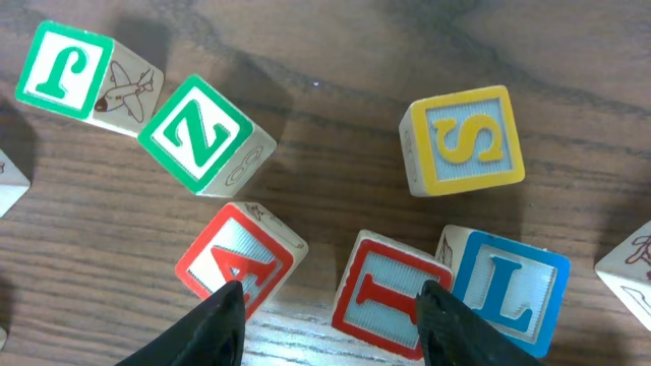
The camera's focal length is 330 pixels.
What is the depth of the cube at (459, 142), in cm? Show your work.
True span ≈ 3.0 cm
Endpoints: (451, 94), (468, 190)
Span in the image = √((468 - 451)² + (190 - 94)²) = 97 px
Depth = focal length · true span / span in the image = 330 · 3.0 / 97 = 10.2 cm
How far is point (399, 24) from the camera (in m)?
0.13
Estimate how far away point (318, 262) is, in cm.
13.0
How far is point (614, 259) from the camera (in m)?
0.12
